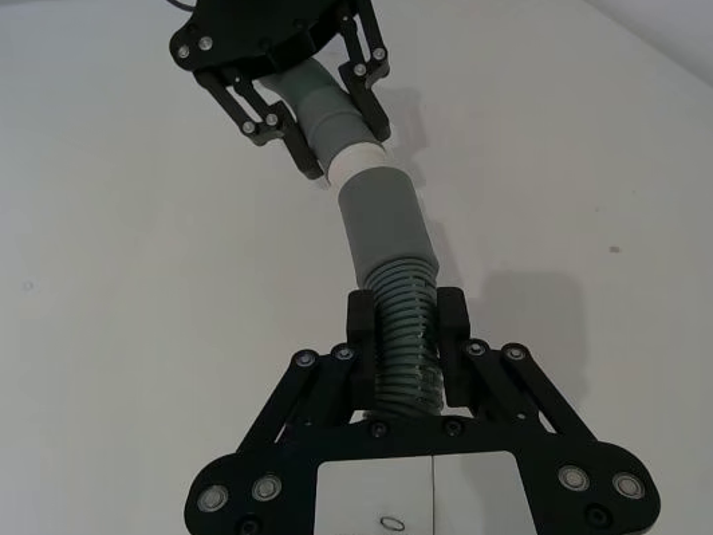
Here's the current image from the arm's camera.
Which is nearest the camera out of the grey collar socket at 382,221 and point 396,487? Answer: point 396,487
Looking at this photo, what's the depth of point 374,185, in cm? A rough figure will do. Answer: roughly 19 cm
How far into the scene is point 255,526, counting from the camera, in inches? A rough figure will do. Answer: roughly 4 in
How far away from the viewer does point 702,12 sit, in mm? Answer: roughly 330 mm
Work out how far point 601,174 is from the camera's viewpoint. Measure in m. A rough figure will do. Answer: roughly 0.30 m
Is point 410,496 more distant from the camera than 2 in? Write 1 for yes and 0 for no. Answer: 1
